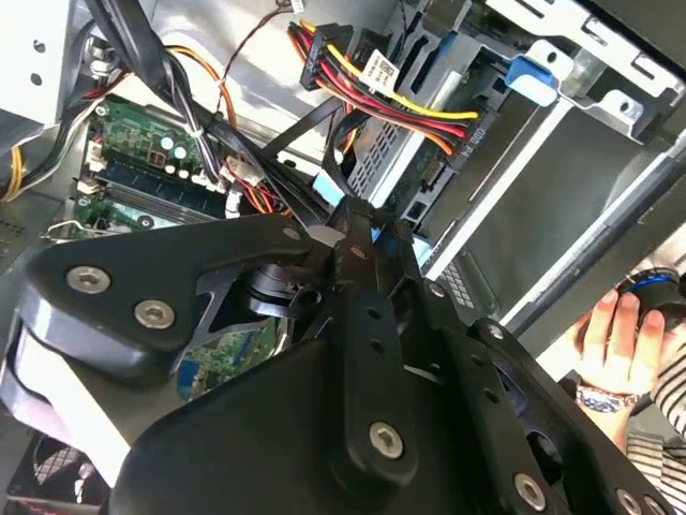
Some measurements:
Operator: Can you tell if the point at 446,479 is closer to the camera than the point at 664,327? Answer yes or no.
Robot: yes
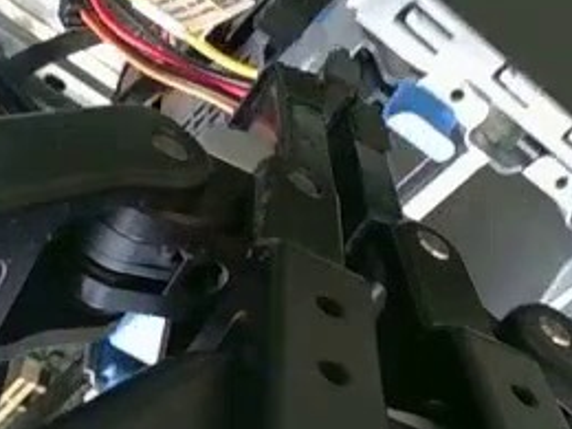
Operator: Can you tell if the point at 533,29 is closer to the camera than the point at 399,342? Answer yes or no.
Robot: no
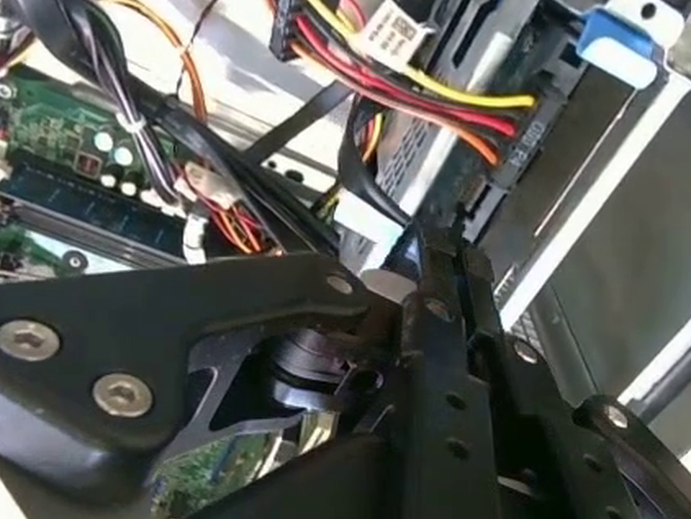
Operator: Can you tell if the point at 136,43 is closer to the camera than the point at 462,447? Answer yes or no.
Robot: no
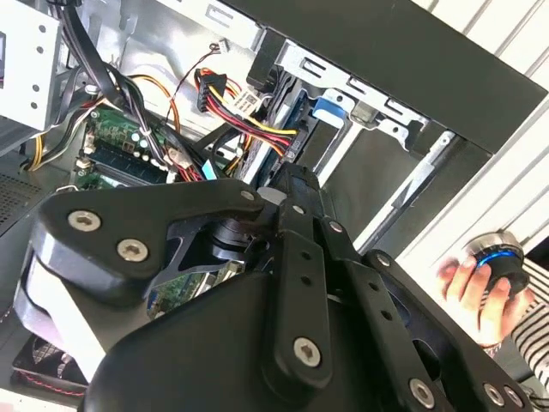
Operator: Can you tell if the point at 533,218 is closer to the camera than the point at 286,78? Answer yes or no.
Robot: no
